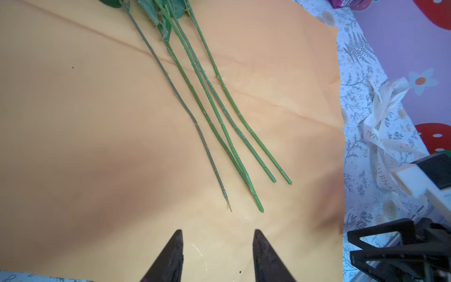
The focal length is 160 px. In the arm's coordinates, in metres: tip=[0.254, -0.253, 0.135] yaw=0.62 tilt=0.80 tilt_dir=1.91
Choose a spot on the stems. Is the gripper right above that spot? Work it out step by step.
Stems: at (218, 117)
Going straight down, the gripper lands at: (191, 217)
Error right in the picture: about 0.030 m
Error up in the picture: about 0.126 m
Picture right, in the arm's axes = (cos(yaw), sin(yaw)) = (cos(0.62), sin(0.62)) = (0.814, 0.581)
Picture up, in the arm's axes = (-sin(yaw), cos(yaw)) = (-0.581, 0.814)
Move = error right * picture right + error up * picture up = 0.030 * (0.814, 0.581) + 0.126 * (-0.581, 0.814) = (-0.049, 0.120) m
New position = tip + move = (0.254, -0.253) + (-0.049, 0.120) = (0.205, -0.133) m
Length of the move = sqrt((-0.049)^2 + 0.120^2) = 0.130 m
Lined up (within 0.02 m)? 0.130 >= 0.02, so no
